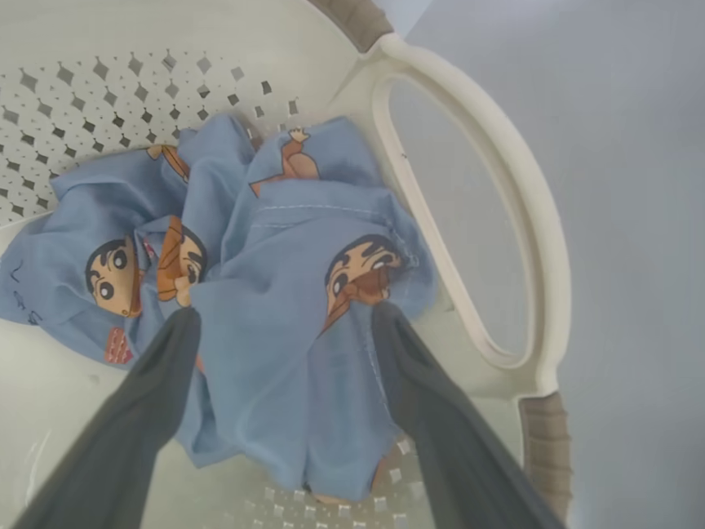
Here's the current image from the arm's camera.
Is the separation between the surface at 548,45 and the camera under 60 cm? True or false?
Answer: True.
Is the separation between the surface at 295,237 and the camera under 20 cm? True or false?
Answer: True.
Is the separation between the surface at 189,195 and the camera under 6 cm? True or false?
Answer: False.
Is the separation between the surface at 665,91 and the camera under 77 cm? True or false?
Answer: True.
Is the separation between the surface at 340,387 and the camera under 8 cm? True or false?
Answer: False.
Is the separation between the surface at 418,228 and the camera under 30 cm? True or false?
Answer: True.
